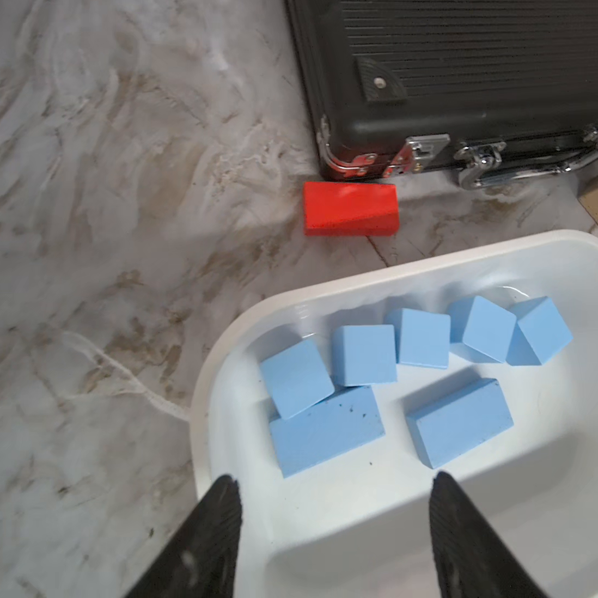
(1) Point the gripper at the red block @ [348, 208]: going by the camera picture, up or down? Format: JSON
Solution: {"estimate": "up"}
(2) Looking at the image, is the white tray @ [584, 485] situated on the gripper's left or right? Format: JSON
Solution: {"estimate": "right"}
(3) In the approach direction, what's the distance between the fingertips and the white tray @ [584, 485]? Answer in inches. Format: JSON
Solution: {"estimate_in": 3.5}
